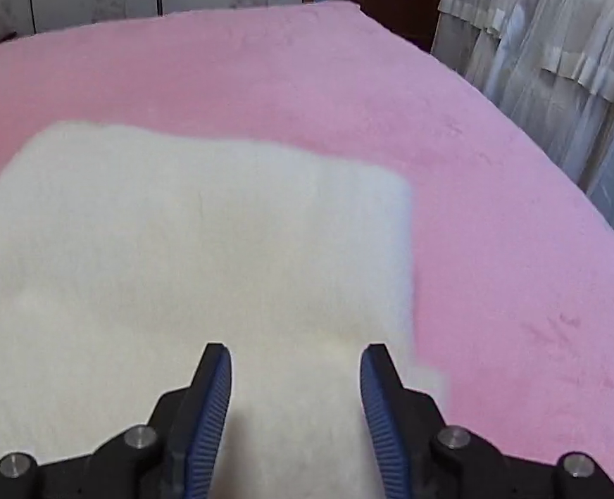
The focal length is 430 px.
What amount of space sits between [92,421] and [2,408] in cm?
4.0

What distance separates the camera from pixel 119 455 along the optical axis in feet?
0.224

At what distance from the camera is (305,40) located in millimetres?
815

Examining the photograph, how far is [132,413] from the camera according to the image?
140 mm

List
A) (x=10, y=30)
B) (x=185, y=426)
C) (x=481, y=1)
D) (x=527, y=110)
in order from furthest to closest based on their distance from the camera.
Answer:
1. (x=10, y=30)
2. (x=481, y=1)
3. (x=527, y=110)
4. (x=185, y=426)

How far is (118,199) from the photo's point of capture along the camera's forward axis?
0.234 meters

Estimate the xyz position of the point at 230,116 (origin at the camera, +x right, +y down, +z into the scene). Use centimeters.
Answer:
(-9.1, -16.0, 49.4)

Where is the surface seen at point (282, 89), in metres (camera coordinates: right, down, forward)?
(-0.034, -0.222, 0.570)

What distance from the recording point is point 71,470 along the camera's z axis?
66 millimetres

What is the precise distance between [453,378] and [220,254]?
14.6 cm

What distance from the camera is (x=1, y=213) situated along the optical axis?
0.208 metres

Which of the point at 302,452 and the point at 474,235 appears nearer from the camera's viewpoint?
the point at 302,452

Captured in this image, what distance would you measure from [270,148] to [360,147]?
16.6 centimetres

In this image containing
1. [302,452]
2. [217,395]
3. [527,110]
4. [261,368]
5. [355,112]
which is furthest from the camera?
[527,110]

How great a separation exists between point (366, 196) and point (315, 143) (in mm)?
203

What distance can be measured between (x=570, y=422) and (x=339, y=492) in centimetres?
15.8

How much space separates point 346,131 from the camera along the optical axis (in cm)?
46.0

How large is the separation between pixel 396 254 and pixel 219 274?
0.091m

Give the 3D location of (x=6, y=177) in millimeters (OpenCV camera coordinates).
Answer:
(-201, -48, 235)

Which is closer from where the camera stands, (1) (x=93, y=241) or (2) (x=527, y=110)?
(1) (x=93, y=241)

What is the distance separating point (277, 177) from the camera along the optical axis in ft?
0.871

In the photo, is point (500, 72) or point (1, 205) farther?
point (500, 72)

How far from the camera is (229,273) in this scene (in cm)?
20.6
